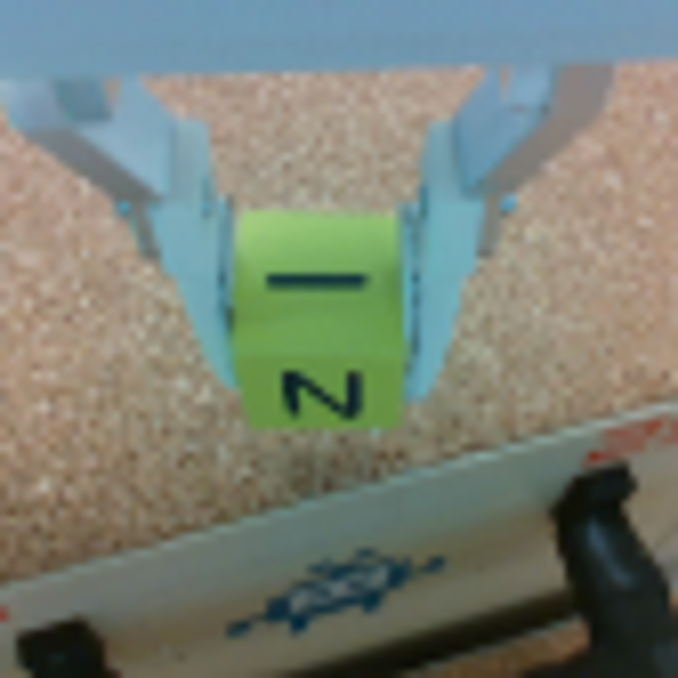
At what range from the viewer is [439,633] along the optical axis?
1.433ft

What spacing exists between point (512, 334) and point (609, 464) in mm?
62

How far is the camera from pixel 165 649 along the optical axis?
320mm

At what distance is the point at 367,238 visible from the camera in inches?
6.98

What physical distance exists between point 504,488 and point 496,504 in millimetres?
15

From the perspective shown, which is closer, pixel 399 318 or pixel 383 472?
pixel 399 318

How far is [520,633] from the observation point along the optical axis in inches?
17.95

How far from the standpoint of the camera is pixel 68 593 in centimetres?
24.0

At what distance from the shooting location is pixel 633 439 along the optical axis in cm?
27.6

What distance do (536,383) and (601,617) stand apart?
9.1 cm

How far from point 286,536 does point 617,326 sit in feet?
0.405

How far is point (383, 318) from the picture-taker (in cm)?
17.4

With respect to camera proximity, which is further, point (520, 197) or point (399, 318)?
point (520, 197)

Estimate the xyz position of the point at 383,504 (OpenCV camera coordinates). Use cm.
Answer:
(1.1, 5.0, 25.9)

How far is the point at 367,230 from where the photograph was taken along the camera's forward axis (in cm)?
17.8

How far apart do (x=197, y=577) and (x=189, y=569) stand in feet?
0.033

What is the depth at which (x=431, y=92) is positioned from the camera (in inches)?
12.82

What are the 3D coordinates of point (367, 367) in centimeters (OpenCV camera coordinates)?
(0.4, 0.6, 17.8)

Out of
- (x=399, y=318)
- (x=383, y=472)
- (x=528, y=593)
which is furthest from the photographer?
(x=528, y=593)

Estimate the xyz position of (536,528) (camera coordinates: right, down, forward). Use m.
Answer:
(0.074, 0.074, 0.334)

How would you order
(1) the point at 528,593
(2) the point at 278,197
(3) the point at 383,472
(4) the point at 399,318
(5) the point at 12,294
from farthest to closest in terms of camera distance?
1. (1) the point at 528,593
2. (2) the point at 278,197
3. (5) the point at 12,294
4. (3) the point at 383,472
5. (4) the point at 399,318

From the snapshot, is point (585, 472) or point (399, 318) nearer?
point (399, 318)

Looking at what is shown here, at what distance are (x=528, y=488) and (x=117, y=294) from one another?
0.495 ft
